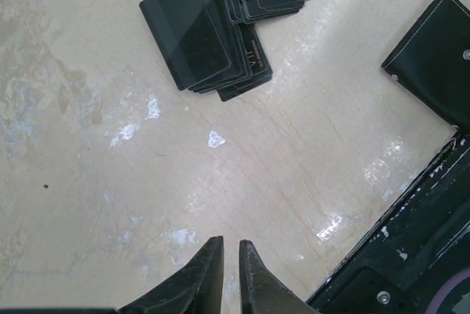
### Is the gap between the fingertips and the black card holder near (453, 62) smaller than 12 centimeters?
Nope

